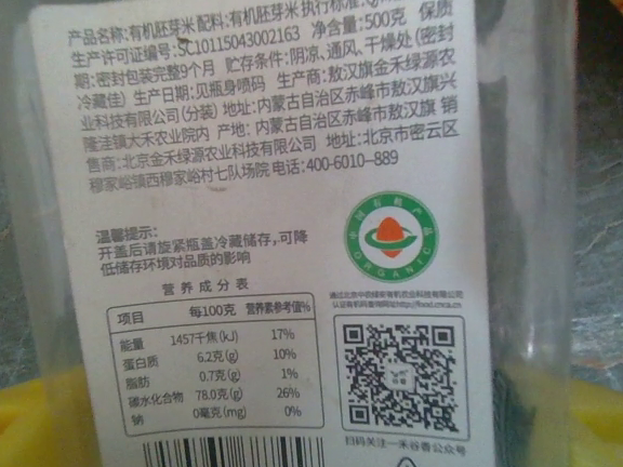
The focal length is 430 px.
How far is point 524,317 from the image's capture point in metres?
0.12

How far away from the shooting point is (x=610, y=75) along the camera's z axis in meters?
0.10

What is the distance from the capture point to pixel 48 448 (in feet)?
0.21

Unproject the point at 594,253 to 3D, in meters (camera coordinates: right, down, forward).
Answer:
(0.069, 0.005, 0.107)

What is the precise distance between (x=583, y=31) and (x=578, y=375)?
0.276 feet

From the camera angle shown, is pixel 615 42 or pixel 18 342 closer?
pixel 615 42

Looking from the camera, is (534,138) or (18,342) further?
(18,342)

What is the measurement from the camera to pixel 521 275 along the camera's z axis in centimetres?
11.9

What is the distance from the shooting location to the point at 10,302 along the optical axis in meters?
0.13

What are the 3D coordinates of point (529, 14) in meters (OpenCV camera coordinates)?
(0.053, -0.054, 0.105)

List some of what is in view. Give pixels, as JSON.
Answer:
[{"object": "white-label bottle", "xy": [277, 182]}]

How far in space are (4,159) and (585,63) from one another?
0.517 feet

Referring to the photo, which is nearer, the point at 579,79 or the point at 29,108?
the point at 579,79

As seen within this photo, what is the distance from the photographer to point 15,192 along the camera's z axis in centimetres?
12.3

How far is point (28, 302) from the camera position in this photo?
5.04 inches

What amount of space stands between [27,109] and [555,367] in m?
0.17

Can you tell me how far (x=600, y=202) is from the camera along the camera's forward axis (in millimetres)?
105
